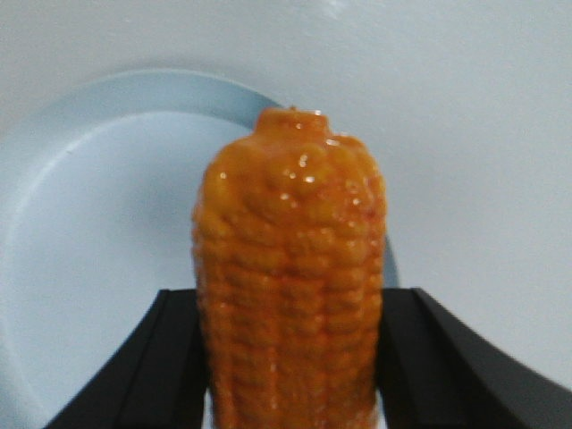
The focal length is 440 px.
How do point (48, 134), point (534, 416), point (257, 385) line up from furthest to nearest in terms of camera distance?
point (48, 134) > point (257, 385) > point (534, 416)

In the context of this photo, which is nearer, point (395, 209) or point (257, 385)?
point (257, 385)

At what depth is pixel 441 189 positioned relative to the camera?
7.64 inches

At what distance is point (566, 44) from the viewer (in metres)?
0.194

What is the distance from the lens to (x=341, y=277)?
8.8 cm

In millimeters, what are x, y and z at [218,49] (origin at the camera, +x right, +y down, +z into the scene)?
(-28, -67, 193)

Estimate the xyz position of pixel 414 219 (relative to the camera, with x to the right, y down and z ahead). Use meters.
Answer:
(0.058, 0.007, 0.194)

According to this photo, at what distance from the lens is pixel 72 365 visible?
19.0 centimetres

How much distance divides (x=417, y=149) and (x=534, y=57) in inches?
2.54

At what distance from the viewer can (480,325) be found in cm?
19.3

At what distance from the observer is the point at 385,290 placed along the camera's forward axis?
111 millimetres

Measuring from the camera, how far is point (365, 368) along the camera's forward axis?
0.316 feet

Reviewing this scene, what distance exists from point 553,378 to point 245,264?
0.176 metres

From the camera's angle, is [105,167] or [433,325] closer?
[433,325]

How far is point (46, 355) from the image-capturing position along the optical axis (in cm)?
19.1

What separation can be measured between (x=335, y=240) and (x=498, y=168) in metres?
0.138

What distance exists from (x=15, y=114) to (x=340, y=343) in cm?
17.7

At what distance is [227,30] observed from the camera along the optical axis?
19.3 cm

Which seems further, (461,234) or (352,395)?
(461,234)

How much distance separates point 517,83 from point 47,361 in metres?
0.236

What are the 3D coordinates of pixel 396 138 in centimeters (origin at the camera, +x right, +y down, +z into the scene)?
(5.0, -2.9, 19.4)

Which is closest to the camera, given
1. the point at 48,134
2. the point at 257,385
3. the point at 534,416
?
the point at 534,416
